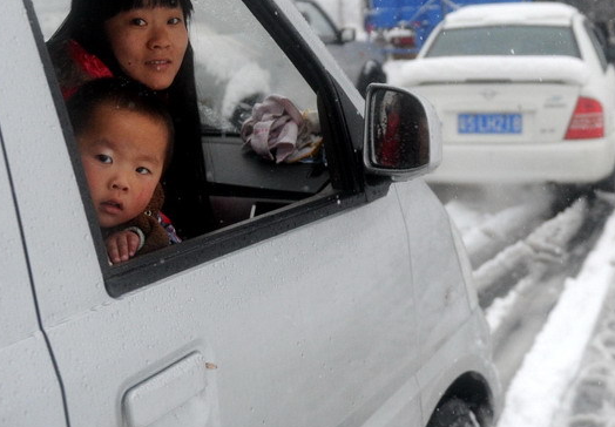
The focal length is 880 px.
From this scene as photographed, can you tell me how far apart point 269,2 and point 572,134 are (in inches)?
193

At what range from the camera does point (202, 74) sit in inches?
90.9

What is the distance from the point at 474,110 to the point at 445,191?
1.26m

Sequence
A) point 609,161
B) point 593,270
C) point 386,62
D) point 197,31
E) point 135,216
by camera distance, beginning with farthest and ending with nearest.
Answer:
point 386,62, point 609,161, point 593,270, point 197,31, point 135,216

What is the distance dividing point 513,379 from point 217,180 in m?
2.08

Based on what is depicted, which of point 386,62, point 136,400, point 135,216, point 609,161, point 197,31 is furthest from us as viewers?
point 386,62

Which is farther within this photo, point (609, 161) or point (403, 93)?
point (609, 161)

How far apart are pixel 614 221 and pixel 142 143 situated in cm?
542

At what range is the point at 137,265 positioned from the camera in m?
1.36

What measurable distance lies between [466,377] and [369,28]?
42.2ft

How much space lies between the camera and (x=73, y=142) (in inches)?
51.1

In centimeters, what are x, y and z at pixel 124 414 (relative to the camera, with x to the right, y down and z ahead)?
(-25, 27, 126)

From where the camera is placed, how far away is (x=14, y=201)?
1.18 meters

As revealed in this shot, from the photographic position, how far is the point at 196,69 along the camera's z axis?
7.14ft

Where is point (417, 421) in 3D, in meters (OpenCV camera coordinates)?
(0.26, 0.48, 2.09)

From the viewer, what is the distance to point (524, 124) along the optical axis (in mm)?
6273

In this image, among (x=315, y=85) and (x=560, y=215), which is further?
(x=560, y=215)

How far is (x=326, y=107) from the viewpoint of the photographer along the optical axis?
1942 mm

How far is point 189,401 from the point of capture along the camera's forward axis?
53.6 inches

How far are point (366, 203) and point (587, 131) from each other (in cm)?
474

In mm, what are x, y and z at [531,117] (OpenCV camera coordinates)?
(1613, -688, 6253)

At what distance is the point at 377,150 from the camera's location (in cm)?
184

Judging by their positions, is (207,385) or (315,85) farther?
(315,85)
